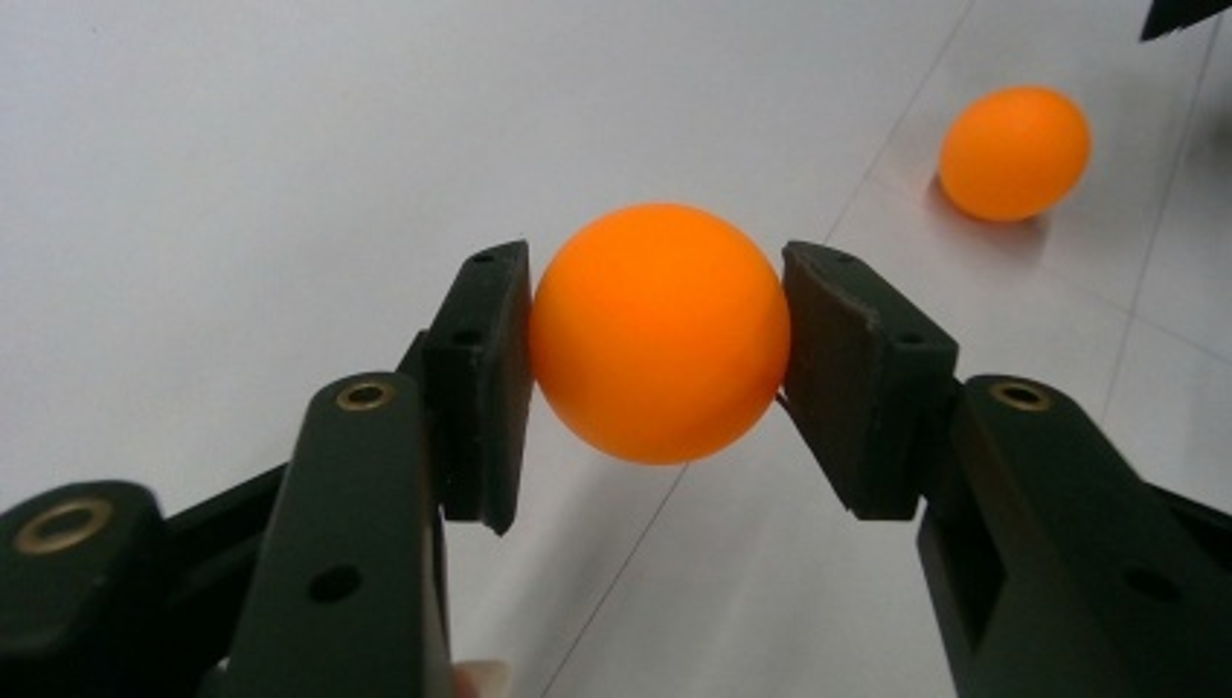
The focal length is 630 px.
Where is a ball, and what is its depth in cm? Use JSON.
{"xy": [661, 333], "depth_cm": 8.9}
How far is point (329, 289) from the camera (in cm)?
17.5
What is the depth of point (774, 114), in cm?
22.7
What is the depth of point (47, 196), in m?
0.181
